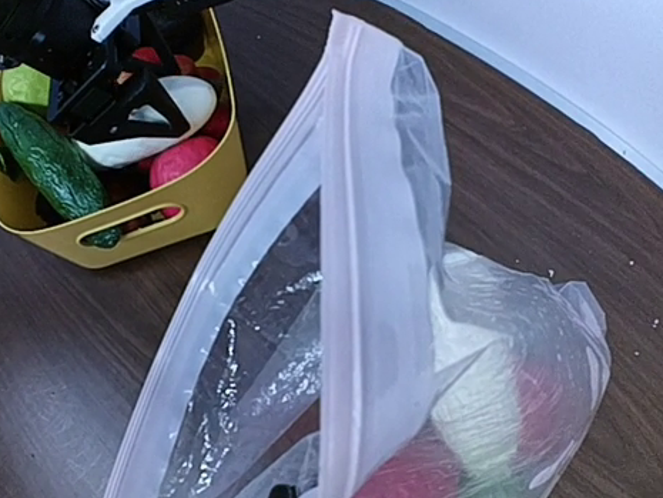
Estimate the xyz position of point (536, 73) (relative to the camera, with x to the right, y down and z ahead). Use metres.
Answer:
(0.226, -0.189, 0.473)

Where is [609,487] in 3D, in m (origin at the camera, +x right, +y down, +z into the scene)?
(0.228, 0.191, 0.315)

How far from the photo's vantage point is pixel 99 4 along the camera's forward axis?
24.9 cm

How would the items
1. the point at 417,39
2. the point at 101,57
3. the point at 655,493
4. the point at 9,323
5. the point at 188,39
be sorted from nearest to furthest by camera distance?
1. the point at 101,57
2. the point at 655,493
3. the point at 9,323
4. the point at 188,39
5. the point at 417,39

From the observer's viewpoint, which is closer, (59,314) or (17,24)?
(17,24)

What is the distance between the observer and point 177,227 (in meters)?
0.369

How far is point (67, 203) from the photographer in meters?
0.316

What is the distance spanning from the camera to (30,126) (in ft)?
1.052

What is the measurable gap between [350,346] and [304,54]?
0.482 meters

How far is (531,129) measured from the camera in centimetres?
44.3

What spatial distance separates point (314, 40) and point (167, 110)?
25.0 cm

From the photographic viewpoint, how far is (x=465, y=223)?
0.408m

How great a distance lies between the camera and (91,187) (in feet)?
1.060

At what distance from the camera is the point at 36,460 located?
1.114 feet

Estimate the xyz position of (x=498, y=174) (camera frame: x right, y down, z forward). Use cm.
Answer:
(15.4, -6.8, 42.5)

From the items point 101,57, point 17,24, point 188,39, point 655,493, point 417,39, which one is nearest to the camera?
point 17,24

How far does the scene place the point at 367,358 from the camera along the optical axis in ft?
0.210

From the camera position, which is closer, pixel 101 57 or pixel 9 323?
pixel 101 57

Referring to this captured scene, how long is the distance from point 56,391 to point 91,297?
9.2 cm

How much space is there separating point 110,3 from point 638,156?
0.491m

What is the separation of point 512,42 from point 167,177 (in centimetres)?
38.0

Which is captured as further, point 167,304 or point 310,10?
point 310,10

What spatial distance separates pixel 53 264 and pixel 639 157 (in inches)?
23.51
